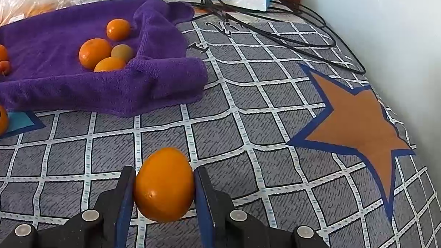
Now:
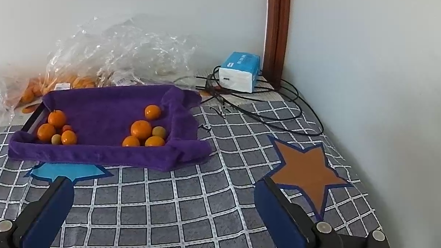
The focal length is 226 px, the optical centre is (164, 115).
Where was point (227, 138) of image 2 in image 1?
[235, 62]
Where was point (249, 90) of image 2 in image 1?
[262, 8]
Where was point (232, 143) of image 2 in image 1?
[244, 70]
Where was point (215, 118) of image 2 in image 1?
[215, 36]
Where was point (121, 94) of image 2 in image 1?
[81, 15]
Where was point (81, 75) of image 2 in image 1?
[38, 3]
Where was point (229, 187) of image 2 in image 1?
[244, 149]
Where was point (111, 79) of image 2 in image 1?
[72, 0]
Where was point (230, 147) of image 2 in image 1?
[242, 77]
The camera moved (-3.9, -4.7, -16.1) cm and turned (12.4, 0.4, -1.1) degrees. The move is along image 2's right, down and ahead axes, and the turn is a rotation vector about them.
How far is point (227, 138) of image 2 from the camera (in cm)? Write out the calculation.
In image 1: (235, 62)
Lens distortion: too large to triangulate
Estimated depth ≈ 40.9 cm
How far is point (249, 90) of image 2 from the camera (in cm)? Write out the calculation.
In image 1: (262, 8)
Lens distortion: too large to triangulate
Estimated depth ≈ 53.4 cm
